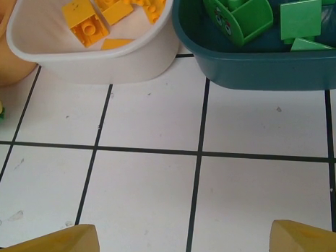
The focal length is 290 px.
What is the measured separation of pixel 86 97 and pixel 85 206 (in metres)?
0.111

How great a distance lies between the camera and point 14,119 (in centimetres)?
31.4

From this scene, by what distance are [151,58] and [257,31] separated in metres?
0.092

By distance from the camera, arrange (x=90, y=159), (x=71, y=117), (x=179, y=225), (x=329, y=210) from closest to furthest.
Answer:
(x=329, y=210), (x=179, y=225), (x=90, y=159), (x=71, y=117)

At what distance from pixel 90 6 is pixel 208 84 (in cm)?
15.1

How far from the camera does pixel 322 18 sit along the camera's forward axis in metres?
0.252

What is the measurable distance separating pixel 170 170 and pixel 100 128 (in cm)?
8.4

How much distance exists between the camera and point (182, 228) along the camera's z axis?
0.712ft

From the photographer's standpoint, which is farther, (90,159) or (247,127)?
(90,159)

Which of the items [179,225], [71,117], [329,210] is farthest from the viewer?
[71,117]

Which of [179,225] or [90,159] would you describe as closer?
[179,225]

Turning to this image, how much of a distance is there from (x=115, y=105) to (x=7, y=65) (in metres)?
0.123

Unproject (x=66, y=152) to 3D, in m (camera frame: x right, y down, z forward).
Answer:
(-0.098, 0.026, 0.277)

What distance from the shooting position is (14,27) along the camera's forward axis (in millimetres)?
272

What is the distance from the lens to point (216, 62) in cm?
19.7

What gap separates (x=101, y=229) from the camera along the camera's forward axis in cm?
23.5

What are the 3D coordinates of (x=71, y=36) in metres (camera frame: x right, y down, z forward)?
(-0.110, -0.102, 0.331)

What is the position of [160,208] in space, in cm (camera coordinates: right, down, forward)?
(-0.6, 6.6, 22.8)

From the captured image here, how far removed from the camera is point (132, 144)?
0.851 ft

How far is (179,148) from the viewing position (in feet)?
0.802

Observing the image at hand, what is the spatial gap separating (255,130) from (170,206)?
9.2 centimetres

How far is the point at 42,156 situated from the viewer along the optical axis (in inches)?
11.13

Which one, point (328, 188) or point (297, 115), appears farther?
point (297, 115)
